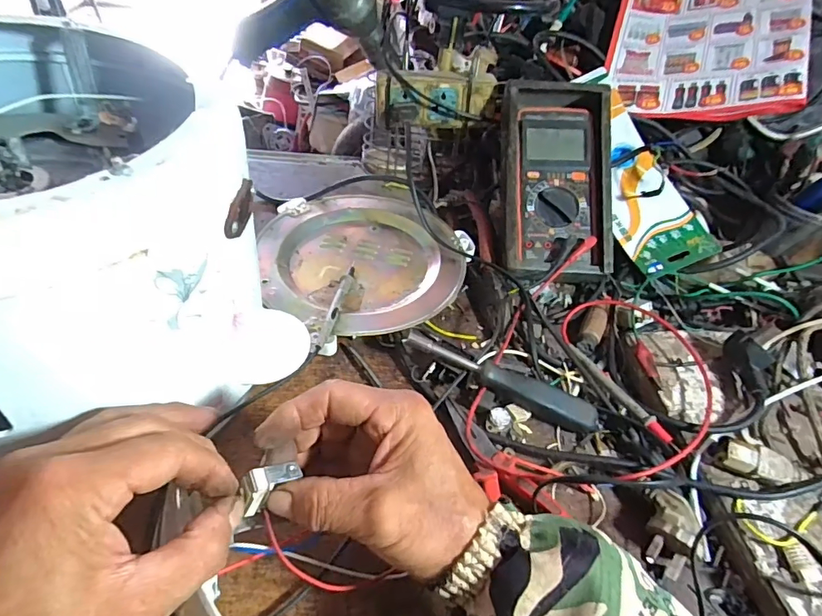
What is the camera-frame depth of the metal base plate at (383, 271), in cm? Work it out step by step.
Edges: (258, 264), (466, 264)
Actual span across the view ~ 21.0 cm
Span in the image = 466 - 258 = 208 px
Focal length ~ 480 px
Distance from the camera = focal length * actual span / span in the image = 480 * 21.0 / 208 = 48.5 cm
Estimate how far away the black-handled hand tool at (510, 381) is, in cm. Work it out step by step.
Edges: (407, 338), (600, 428)
Actual span across the view ~ 17.4 cm
Span in the image = sqrt((600 - 407)**2 + (428 - 338)**2) = 213 px
Distance from the camera = focal length * actual span / span in the image = 480 * 17.4 / 213 = 39.2 cm
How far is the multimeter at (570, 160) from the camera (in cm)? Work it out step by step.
Edges: (565, 81), (569, 280)
Actual span across the view ~ 21.1 cm
Span in the image = sqrt((569 - 565)**2 + (280 - 81)**2) = 199 px
Distance from the camera = focal length * actual span / span in the image = 480 * 21.1 / 199 = 50.9 cm
